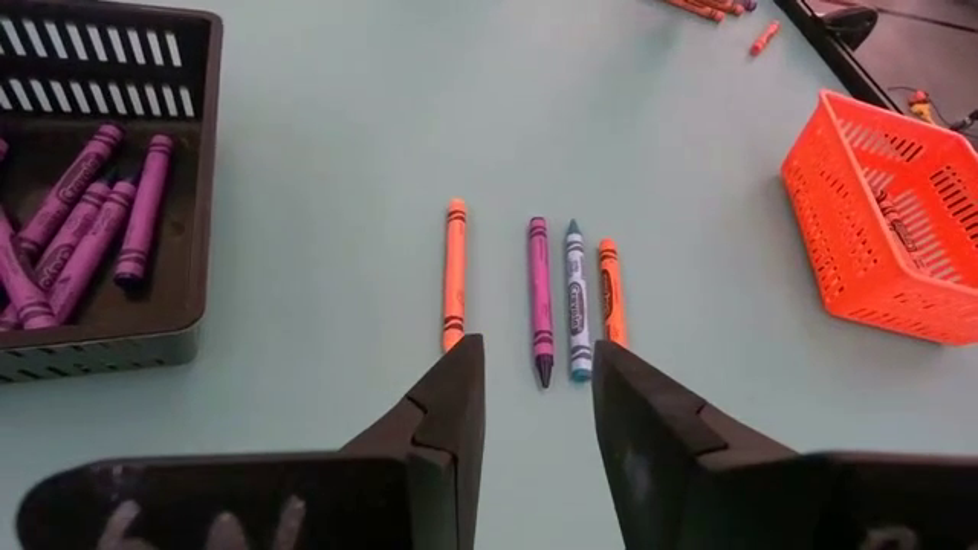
can u tell if the orange slotted plastic bin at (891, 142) is left or right of gripper
Tell me briefly.
It's right for the orange slotted plastic bin.
can u tell if the purple-grey crayon at (133, 254) is left or right of gripper
Tell me briefly.
It's left for the purple-grey crayon at (133, 254).
can u tell if the orange crayon at (613, 320) is left or right of gripper
Tell me briefly.
It's right for the orange crayon at (613, 320).
wrist cam: the orange slotted plastic bin above or below the jaws' center line, how far
Tell me briefly.
2.3cm up relative to the gripper axis.
depth of the orange slotted plastic bin
Tell me briefly.
Roughly 33.8cm from the viewpoint.
